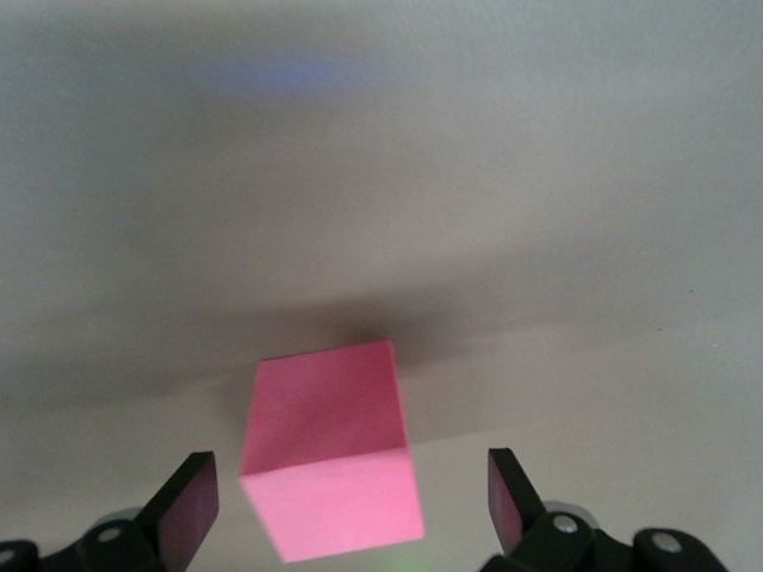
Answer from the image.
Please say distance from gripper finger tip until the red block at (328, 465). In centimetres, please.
1.0 centimetres

